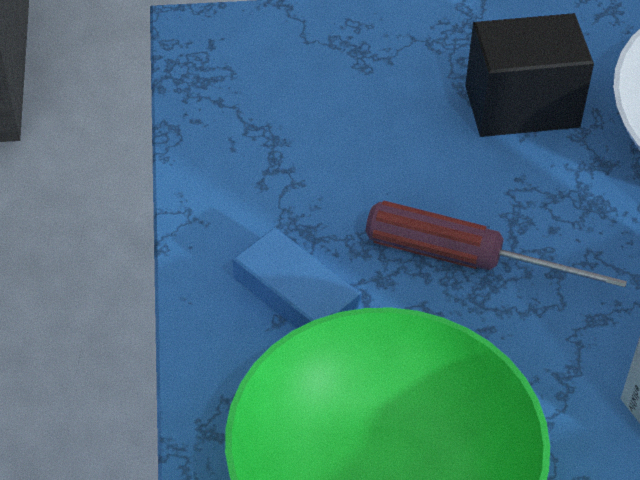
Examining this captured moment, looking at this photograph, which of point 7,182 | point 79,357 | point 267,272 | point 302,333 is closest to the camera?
point 302,333

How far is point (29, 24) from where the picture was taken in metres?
2.277

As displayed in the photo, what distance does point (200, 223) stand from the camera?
2.542ft

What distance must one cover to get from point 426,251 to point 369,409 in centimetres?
10.0

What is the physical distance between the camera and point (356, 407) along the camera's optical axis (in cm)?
69.4

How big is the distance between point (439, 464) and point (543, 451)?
59mm

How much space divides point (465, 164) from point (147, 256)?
121.8 centimetres

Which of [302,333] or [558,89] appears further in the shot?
[558,89]

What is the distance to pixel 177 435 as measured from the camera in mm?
690

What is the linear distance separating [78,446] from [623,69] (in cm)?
114.8

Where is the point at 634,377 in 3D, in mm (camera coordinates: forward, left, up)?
(682, -149, -65)

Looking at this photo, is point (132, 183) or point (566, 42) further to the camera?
point (132, 183)

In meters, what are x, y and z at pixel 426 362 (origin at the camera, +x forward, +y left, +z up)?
(0.691, -0.051, -0.059)

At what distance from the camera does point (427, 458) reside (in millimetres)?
678

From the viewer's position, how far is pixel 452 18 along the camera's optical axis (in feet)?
2.894

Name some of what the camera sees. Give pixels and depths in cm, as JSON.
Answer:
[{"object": "screwdriver", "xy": [451, 240], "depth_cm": 74.4}]

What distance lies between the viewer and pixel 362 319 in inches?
27.02

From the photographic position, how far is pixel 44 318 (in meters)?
1.909
